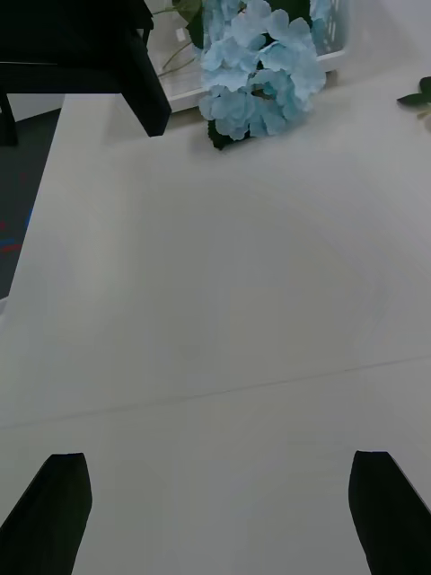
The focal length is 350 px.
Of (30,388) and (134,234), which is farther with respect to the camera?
(134,234)

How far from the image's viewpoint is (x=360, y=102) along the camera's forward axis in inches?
19.65

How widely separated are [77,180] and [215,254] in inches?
12.10

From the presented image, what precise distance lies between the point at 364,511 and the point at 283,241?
33.3cm

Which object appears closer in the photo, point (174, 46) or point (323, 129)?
point (323, 129)

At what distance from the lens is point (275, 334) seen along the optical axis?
1.126 ft

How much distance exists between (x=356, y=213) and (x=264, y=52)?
23.2 centimetres

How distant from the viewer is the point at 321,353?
0.32m

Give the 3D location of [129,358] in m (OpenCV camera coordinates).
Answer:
(-0.085, 0.074, 0.370)

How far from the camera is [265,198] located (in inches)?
17.51

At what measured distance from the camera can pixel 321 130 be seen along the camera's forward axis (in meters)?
0.49

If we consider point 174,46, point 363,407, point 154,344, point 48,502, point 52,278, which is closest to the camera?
point 48,502

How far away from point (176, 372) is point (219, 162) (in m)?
0.31

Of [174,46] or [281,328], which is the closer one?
[281,328]

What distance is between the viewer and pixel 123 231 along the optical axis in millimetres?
481

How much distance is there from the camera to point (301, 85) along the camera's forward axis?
46.5cm

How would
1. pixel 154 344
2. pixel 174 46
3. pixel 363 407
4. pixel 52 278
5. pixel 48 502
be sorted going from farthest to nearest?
1. pixel 174 46
2. pixel 52 278
3. pixel 154 344
4. pixel 363 407
5. pixel 48 502

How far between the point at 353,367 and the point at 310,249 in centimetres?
13.8

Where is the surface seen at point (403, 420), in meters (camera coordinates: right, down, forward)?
(0.152, 0.104, 0.277)

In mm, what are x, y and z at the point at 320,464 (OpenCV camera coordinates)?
(86, 138, 275)

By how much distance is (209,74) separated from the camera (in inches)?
17.79

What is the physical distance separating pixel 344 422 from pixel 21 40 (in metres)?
0.33

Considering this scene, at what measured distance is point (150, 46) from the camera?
0.69 metres
